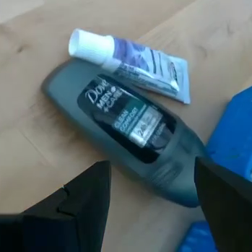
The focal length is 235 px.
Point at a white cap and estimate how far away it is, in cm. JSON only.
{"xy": [90, 46], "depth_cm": 13.0}
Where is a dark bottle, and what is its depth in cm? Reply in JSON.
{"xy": [128, 139], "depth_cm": 11.9}
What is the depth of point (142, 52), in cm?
15.2
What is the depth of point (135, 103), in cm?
12.6
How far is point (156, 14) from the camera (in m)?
0.18
